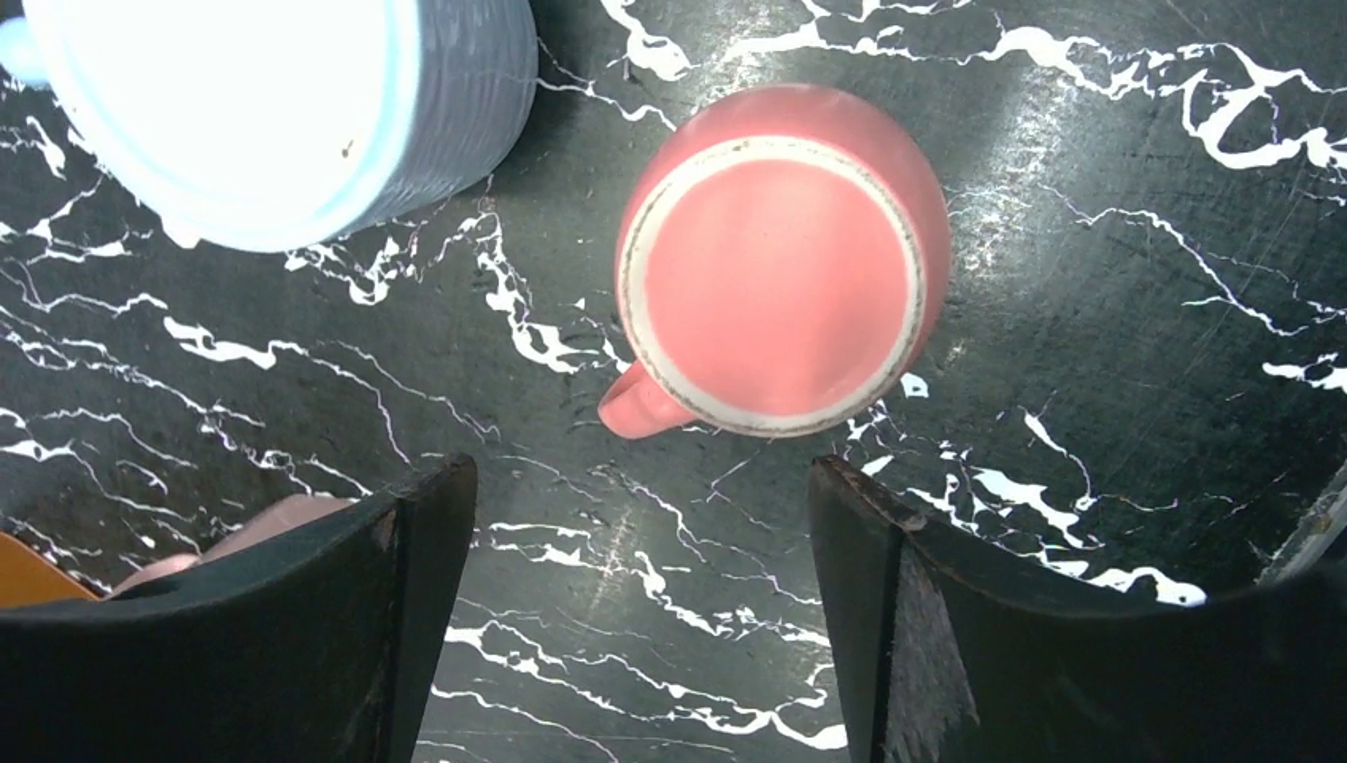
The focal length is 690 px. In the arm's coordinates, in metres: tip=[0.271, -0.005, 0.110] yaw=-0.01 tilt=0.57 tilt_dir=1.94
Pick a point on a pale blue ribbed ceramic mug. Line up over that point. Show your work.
Pale blue ribbed ceramic mug: pixel (288, 118)
Where the gripper would land: (714, 342)
Gap right in the image ≈ -0.084 m
Gap up in the image ≈ 0.071 m
Image right, in the arm's axes = (cos(yaw), sin(yaw)) = (cos(-0.01), sin(-0.01)) = (1.000, -0.010)
Image up, in the arm's axes = (-sin(yaw), cos(yaw)) = (0.010, 1.000)
Move = gap right × image right + gap up × image up = -0.084 × (1.000, -0.010) + 0.071 × (0.010, 1.000) = (-0.083, 0.072) m
New position = tip + move = (0.271, -0.005) + (-0.083, 0.072) = (0.188, 0.067) m
Distance to move = √((-0.083)² + 0.072²) = 0.110 m
Already lined up (within 0.02 m)? 0.110 ≥ 0.02, so no
